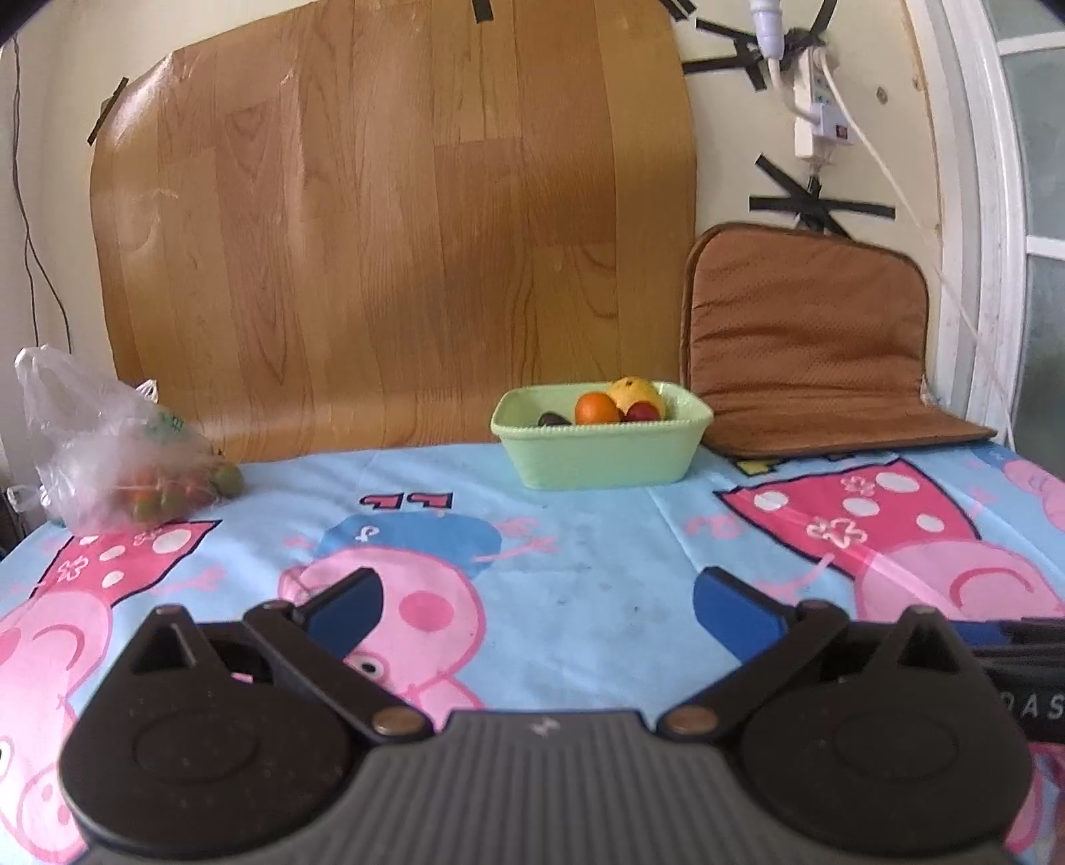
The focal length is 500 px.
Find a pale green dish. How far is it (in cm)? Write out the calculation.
Location: (600, 460)
Edge pixels: (498, 439), (704, 431)
Apparent span = sqrt((704 - 498)^2 + (439 - 431)^2) = 206 px
Actual span ≈ 15.4 cm
Depth = focal length * actual span / apparent span = 500 * 15.4 / 206 = 37.4 cm
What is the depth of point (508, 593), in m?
0.262
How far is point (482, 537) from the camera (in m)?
0.317
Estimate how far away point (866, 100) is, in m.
0.413
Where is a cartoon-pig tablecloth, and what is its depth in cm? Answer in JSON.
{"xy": [586, 566], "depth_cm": 28.0}
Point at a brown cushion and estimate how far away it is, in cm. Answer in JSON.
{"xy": [806, 346], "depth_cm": 51.3}
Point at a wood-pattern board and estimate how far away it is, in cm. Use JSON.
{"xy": [400, 220], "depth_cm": 45.0}
